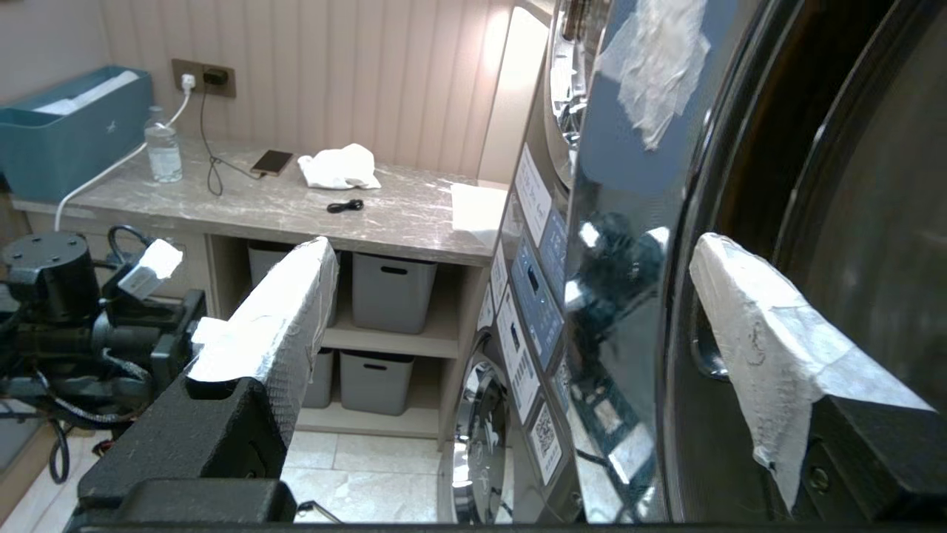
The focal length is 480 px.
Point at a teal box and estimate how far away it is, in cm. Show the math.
Position in the image: (71, 129)
Edges: (59, 83), (95, 175)
Size in the image = sqrt((95 - 59)**2 + (175 - 83)**2) = 99 px
Physical size ~ 25.1 cm
Depth = focal length * physical size / size in the image = 480 * 25.1 / 99 = 121.7 cm
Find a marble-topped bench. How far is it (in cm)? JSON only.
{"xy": [310, 211], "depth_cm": 127.9}
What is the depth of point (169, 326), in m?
0.466
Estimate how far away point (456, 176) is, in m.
1.621
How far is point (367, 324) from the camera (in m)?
1.518
